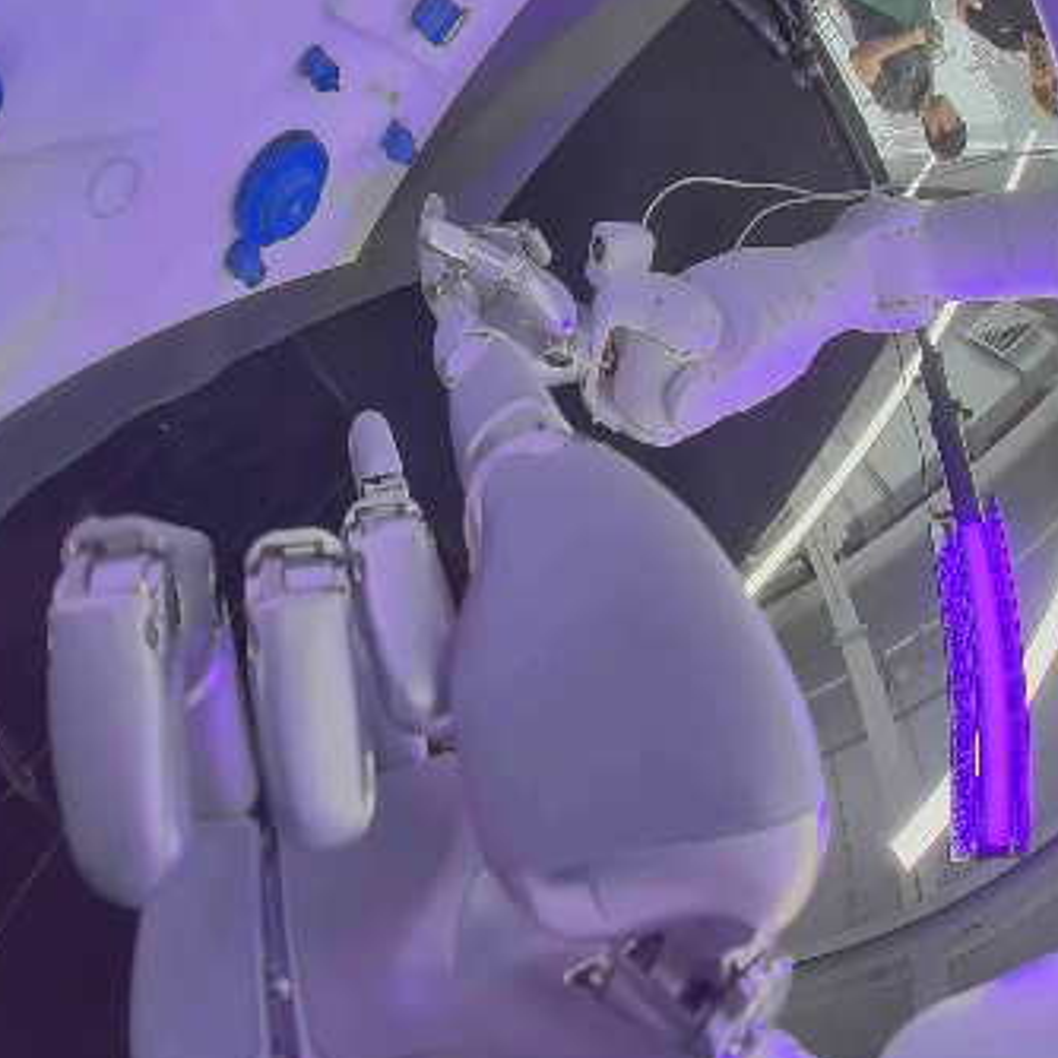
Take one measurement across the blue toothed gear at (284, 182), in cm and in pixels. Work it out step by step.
Real span ≈ 5.7 cm
Edge pixels: (253, 246), (308, 135)
Span in the image = sqrt((308 - 253)^2 + (246 - 135)^2) = 124 px
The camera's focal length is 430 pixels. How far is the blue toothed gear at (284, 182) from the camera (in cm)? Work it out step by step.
Depth = focal length * real span / span in the image = 430 * 5.7 / 124 = 19.8 cm
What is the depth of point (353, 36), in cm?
15.8
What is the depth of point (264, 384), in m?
0.765
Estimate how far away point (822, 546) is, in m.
2.277
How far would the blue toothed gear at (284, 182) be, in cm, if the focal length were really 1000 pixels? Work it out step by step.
Depth = focal length * real span / span in the image = 1000 * 5.7 / 124 = 46.0 cm
